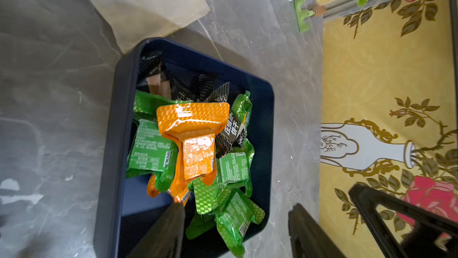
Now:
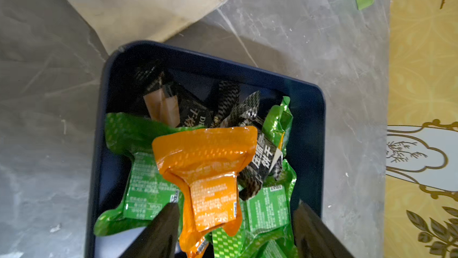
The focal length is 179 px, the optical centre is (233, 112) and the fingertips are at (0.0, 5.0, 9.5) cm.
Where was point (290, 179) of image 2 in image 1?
[250, 149]
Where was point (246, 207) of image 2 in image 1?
[219, 164]
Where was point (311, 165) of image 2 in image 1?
[264, 143]
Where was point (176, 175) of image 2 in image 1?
[172, 135]
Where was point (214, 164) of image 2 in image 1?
[198, 129]
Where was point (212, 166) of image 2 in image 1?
[197, 130]
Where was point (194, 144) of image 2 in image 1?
[185, 113]
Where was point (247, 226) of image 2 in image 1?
[219, 179]
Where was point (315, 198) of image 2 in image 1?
[267, 168]
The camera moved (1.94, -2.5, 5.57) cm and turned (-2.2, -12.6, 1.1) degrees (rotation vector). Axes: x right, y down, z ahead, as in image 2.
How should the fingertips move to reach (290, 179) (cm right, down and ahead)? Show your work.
In image 1: (250, 149)
Lens distortion: small
Without the rotation = (250, 149) rotated by (2.2, 12.6, -1.1) degrees = (292, 143)
Disparity in y = 143 - 179 = -36 px
Pixels from centre = 143 - 112 = 31 px
Depth = (focal length * move down - pixels from centre * move ahead) / disparity = (179 * (-2.5) - 31 * 5.57) / (-36) = (-447.5 - 172.67) / (-36) = -620.17 / (-36) = 17.2 cm
Right of the camera ≈ 5.6 cm
Down from the camera ≈ 6.1 cm
From the fingertips = (right, down, depth) - fingertips = (5.6, 6.1, 17.2) - (0.0, 5.0, 9.5) = (5.6, 1.1, 7.7) cm
Would the fingertips close on that exact spot? no
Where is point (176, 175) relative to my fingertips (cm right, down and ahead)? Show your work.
In image 1: (172, 135)
Lens distortion: small
Without the rotation = (172, 135) rotated by (2.2, 12.6, -1.1) degrees = (214, 128)
Disparity in y = 128 - 175 = -47 px
Pixels from centre = 128 - 112 = 16 px
Depth = (focal length * move down - pixels from centre * move ahead) / disparity = (179 * (-2.5) - 16 * 5.57) / (-47) = (-447.5 - 89.12) / (-47) = -536.62 / (-47) = 11.4 cm
Right of the camera ≈ -3.6 cm
Down from the camera ≈ 3.8 cm
From the fingertips = (right, down, depth) - fingertips = (-3.6, 3.8, 11.4) - (0.0, 5.0, 9.5) = (-3.6, -1.2, 1.9) cm
Would the fingertips close on that exact spot? no
